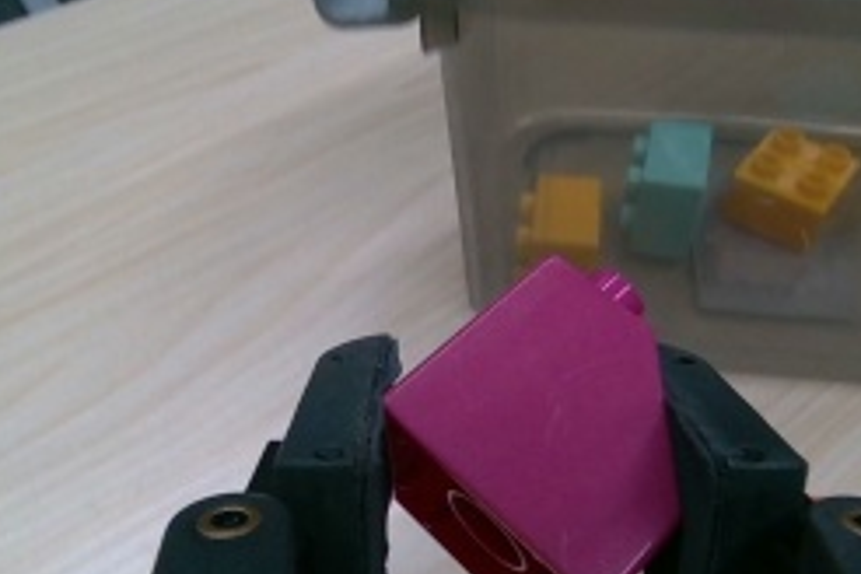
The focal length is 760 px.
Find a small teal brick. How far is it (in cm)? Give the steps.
Location: (670, 148)
Edges: (627, 185), (703, 193)
Span in the image = sqrt((703 - 627)^2 + (193 - 185)^2) = 76 px
Physical span: about 1.7 cm
Depth = focal length * physical span / span in the image = 760 * 1.7 / 76 = 17.0 cm
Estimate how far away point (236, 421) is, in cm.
22.7
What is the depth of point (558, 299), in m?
0.107
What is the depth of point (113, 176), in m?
0.298
